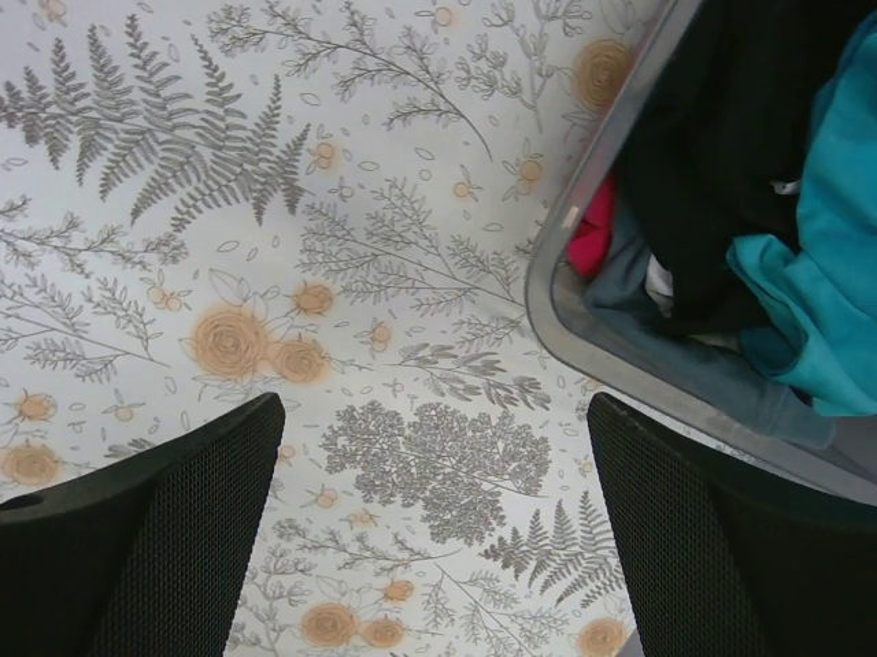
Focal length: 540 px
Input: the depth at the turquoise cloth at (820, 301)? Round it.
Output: 26 centimetres
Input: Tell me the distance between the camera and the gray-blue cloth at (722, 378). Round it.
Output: 27 centimetres
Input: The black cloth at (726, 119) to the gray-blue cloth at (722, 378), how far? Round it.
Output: 12 centimetres
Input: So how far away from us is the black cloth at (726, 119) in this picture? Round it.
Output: 22 centimetres
